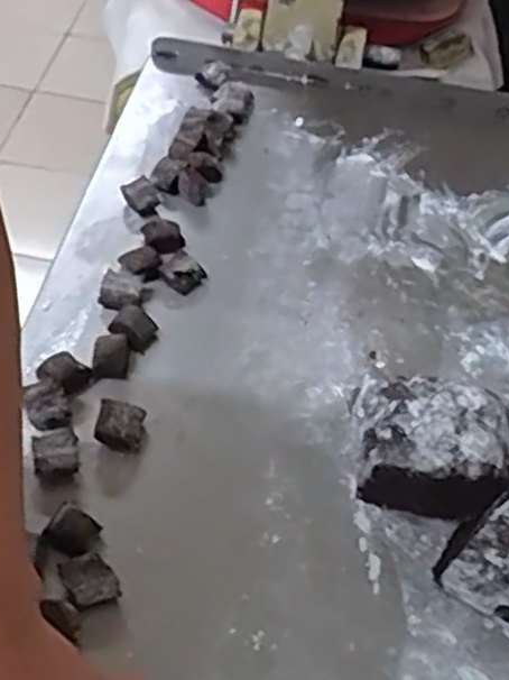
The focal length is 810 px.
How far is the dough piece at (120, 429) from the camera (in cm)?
59.3
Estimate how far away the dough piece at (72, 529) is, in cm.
54.9
